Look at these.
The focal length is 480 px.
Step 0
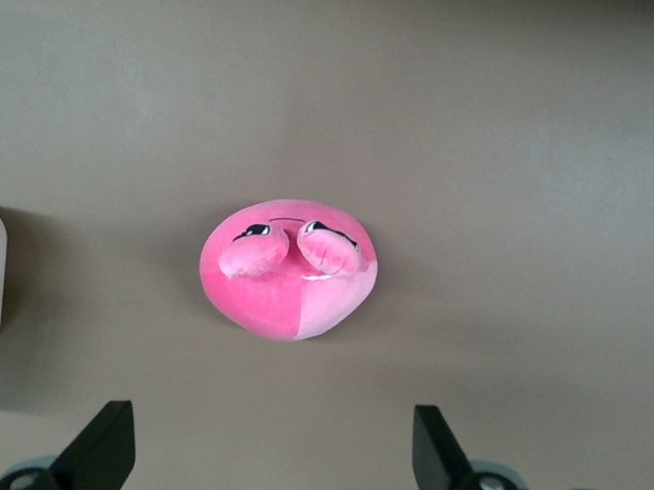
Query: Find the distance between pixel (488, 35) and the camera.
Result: About 21.4 in.
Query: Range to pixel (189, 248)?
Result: About 22.4 in.
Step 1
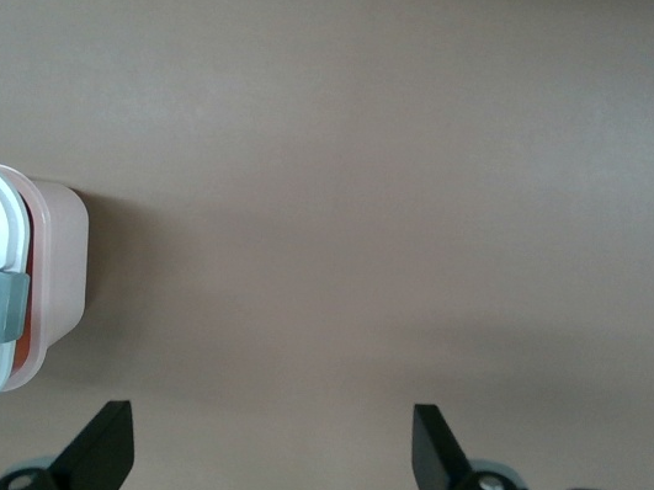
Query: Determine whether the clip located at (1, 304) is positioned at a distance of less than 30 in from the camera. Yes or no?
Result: Yes.
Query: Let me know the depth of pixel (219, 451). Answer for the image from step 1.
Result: About 25.0 in.
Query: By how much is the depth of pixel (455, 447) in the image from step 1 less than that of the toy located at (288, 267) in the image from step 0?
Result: 11.4 in.
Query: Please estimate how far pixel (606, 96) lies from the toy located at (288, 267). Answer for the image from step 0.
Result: About 16.9 in.
